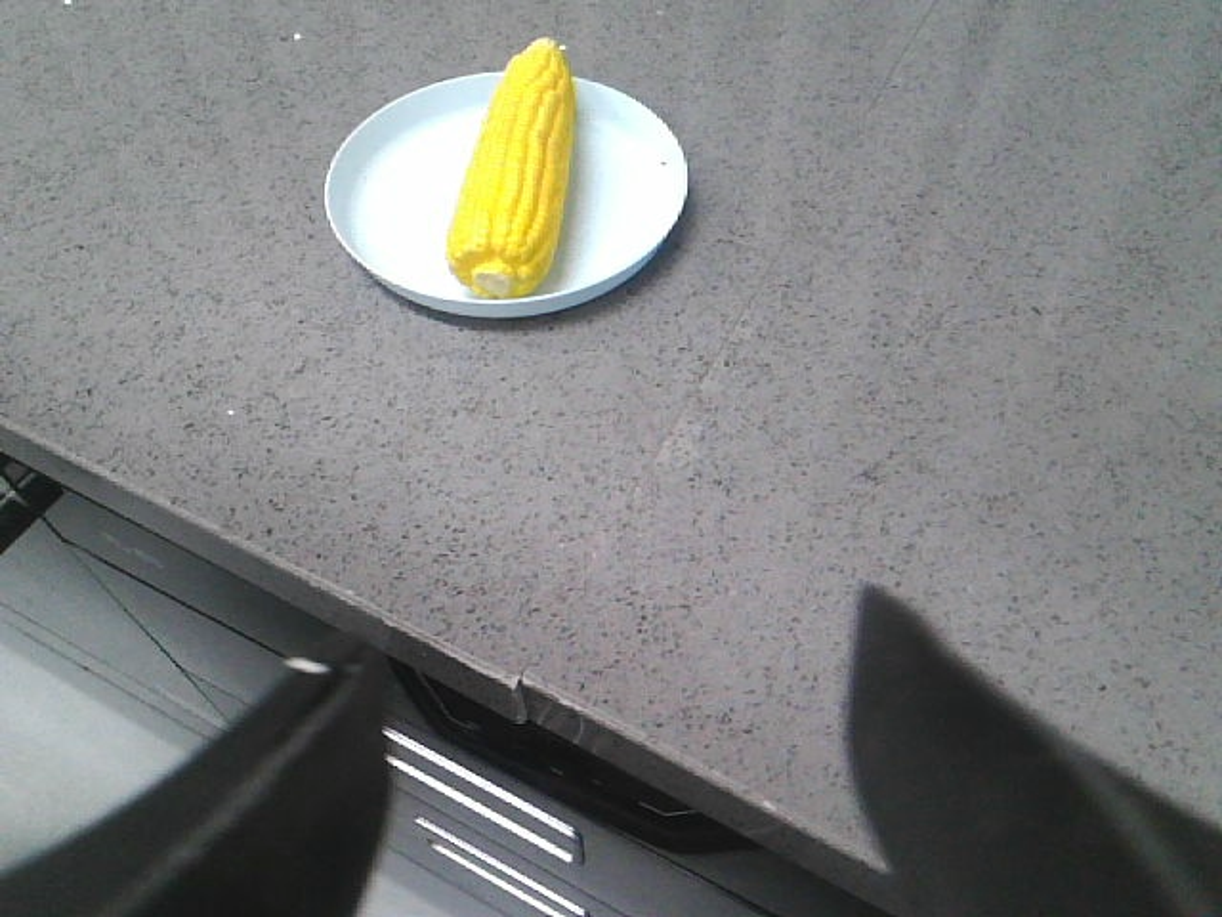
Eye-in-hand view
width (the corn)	4.7 cm
